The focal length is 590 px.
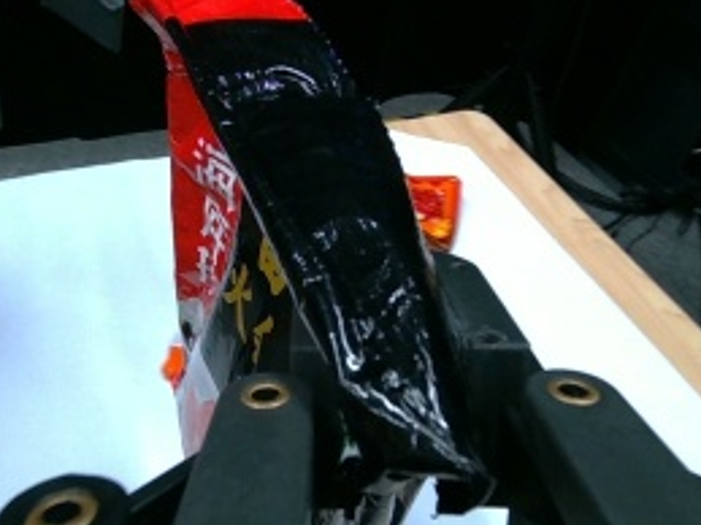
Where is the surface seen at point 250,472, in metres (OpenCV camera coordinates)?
(-0.010, 0.020, 0.057)

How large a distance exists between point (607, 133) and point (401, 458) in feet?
5.758

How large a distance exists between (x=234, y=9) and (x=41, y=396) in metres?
0.328

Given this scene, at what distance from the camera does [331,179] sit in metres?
0.085

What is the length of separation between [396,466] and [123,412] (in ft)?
1.114

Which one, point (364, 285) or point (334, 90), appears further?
point (334, 90)

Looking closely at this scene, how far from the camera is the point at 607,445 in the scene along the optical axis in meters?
0.061

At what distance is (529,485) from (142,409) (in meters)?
0.341

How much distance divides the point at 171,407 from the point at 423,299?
0.331 metres

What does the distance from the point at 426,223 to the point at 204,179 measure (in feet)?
1.217

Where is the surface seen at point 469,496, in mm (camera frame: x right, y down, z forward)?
(14, 28, 72)

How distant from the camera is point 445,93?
161.3 cm

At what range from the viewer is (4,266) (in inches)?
16.81

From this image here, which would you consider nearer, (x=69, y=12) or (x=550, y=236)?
(x=69, y=12)

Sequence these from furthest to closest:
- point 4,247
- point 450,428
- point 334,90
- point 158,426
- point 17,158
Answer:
1. point 17,158
2. point 4,247
3. point 158,426
4. point 334,90
5. point 450,428

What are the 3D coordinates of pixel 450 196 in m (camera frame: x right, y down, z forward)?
(0.089, -0.059, 0.528)

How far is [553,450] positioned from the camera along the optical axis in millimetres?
63

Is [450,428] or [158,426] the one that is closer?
[450,428]

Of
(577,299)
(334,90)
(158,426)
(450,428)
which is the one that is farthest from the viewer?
(577,299)

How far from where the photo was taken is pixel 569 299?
48.5 centimetres

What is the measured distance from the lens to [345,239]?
8.0 cm

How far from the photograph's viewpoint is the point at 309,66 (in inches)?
3.94

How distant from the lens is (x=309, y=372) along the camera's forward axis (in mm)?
74
